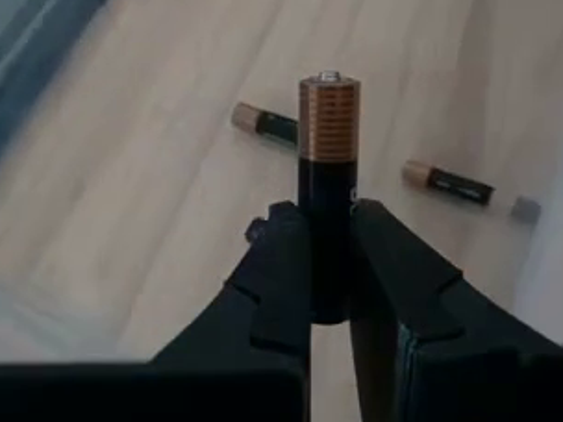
**Question:** Longest side of the copper-topped black battery at [330, 93] — how long (centimeters)? Round it.
**Answer:** I'd guess 4 cm.

**Question:** Where along the depth axis is the copper-topped black battery at [330, 93], counting from the camera (centimeters)? Round it.
**Answer:** About 10 cm.

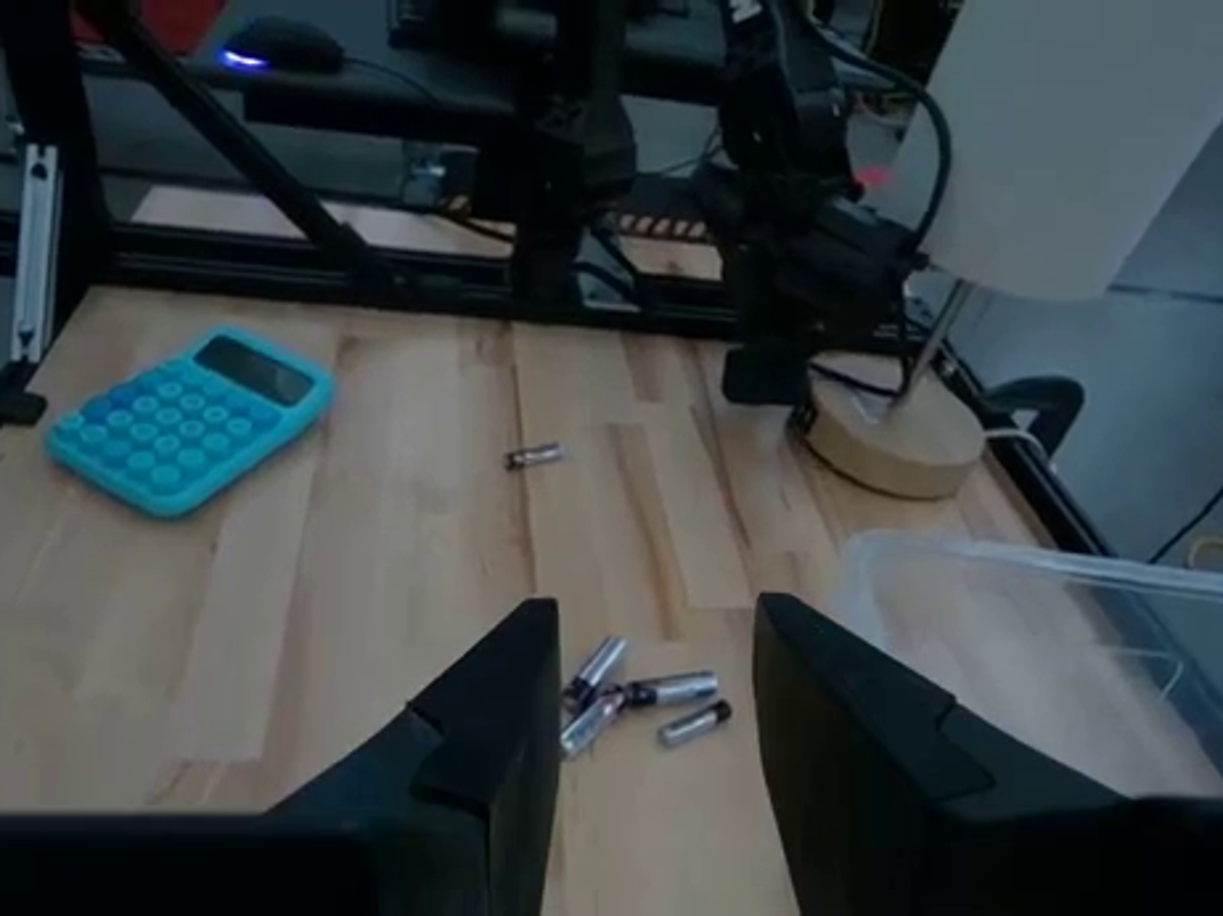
**Question:** Where along the depth axis is the blue calculator at [168, 435], counting from the camera (centimeters)? Round it.
**Answer:** About 52 cm.

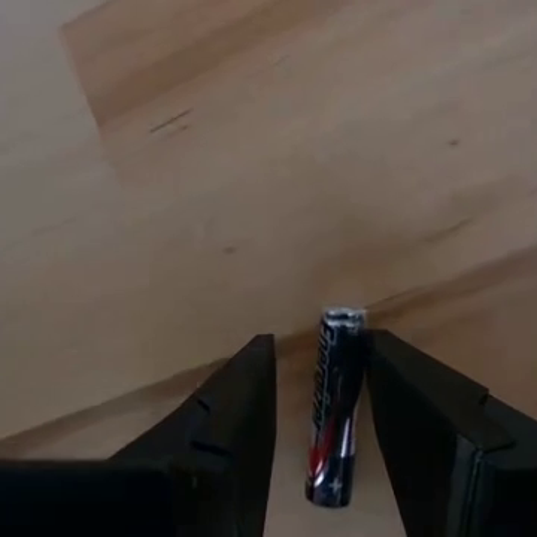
**Question:** Where along the depth axis is the battery at [343, 348], counting from the camera (centimeters)? Round it.
**Answer:** About 11 cm.

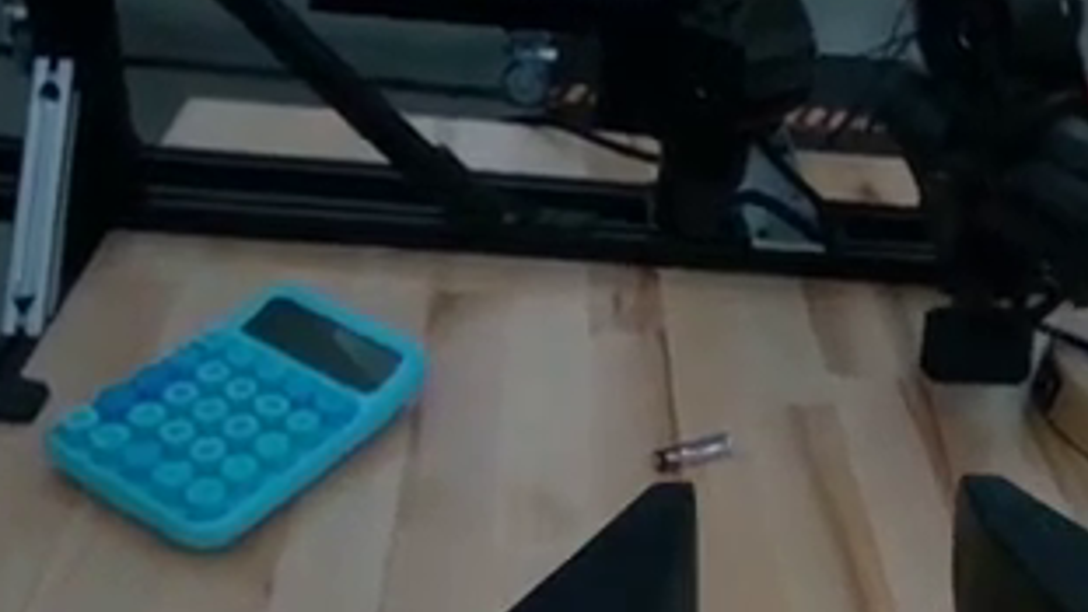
**Question:** Where along the depth axis is the blue calculator at [197, 445], counting from the camera (centimeters)? Round it.
**Answer:** About 51 cm.

